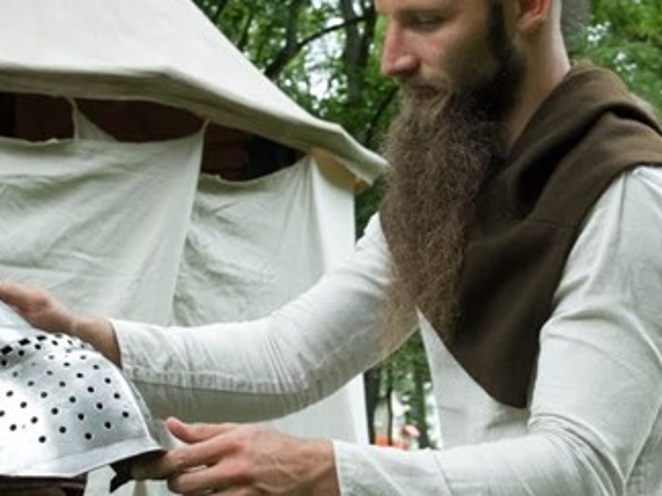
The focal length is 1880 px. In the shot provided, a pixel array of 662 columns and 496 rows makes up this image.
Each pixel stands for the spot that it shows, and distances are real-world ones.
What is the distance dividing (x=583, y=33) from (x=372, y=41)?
6.35 metres

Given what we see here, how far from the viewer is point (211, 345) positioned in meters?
2.44

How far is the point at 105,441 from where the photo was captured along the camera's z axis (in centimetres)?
209

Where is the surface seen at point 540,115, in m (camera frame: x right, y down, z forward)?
(0.25, -0.16, 2.24)

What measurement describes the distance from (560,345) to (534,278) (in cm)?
12

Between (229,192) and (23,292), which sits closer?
(23,292)

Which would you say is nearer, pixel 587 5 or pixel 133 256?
pixel 133 256

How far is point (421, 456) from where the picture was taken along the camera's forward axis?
189 centimetres

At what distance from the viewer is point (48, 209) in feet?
19.0

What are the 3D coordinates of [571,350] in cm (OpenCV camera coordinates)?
(26, 11, 199)

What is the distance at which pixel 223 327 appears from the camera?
2.52 meters

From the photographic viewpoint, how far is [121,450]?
6.72 feet

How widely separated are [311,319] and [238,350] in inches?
4.5

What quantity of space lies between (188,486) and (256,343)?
0.66 m

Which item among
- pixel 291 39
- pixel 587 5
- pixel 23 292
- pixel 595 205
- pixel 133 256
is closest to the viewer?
pixel 595 205

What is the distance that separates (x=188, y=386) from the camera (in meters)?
2.43

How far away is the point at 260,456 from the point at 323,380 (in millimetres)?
688

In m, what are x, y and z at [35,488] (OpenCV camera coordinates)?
(-0.38, 0.31, 2.45)

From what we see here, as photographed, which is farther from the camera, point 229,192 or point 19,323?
point 229,192

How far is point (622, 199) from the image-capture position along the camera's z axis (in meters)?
2.06

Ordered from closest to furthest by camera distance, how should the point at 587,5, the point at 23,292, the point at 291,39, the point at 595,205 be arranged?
the point at 595,205
the point at 23,292
the point at 587,5
the point at 291,39

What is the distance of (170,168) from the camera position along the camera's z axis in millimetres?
5947

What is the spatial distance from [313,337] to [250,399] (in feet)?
0.40
